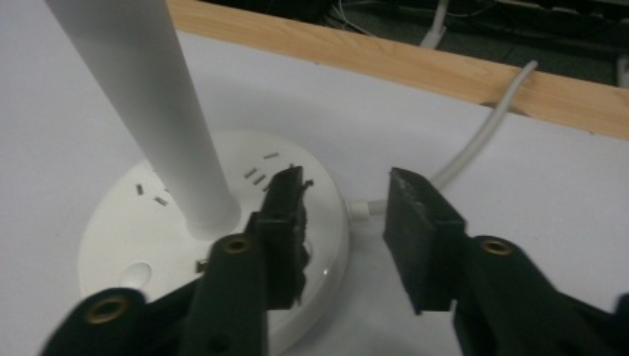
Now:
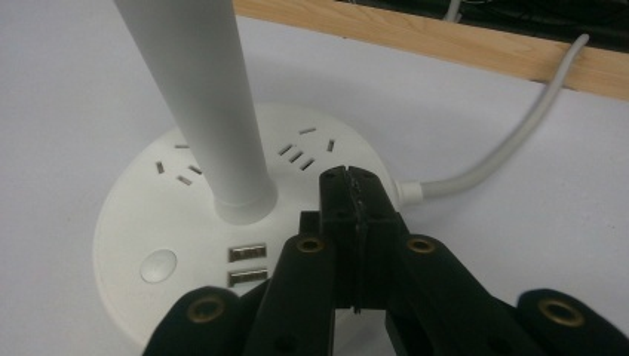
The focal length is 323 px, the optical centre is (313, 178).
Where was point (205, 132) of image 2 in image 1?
[171, 167]
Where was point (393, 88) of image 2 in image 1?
[357, 112]
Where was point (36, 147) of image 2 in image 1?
[27, 167]
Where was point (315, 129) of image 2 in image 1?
[277, 154]
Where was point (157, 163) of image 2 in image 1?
[138, 185]
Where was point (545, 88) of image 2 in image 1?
[492, 112]
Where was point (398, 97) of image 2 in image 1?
[360, 120]
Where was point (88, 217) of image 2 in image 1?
[75, 232]
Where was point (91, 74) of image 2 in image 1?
[80, 98]
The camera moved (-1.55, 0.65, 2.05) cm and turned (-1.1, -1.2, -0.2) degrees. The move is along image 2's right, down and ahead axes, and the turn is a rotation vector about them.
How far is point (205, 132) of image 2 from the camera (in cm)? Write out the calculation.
Same point in image 1: (171, 167)
Lens distortion: small
Corrected for the turn = (171, 167) rotated by (1.1, 1.2, 0.2) degrees = (179, 160)
Disparity in y = 160 - 132 = 28 px
Pixels from centre = 160 - 178 = -18 px
Depth = (focal length · move down - pixels from centre · move ahead) / disparity = (323 · 0.65 - (-18) · 2.05) / 28 = (209.95 - (-36.9)) / 28 = 246.85 / 28 = 8.8 cm
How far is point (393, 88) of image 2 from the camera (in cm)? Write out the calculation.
Same point in image 1: (357, 112)
Lens distortion: small
Corrected for the turn = (357, 112) rotated by (1.1, 1.2, 0.2) degrees = (364, 105)
Disparity in x = 364 - 393 = -29 px
Pixels from centre = 364 - 313 = 51 px
Depth = (focal length · move right - pixels from centre · move ahead) / disparity = (323 · (-1.55) - 51 · 2.05) / (-29) = (-500.65 - 104.55) / (-29) = -605.2 / (-29) = 20.9 cm
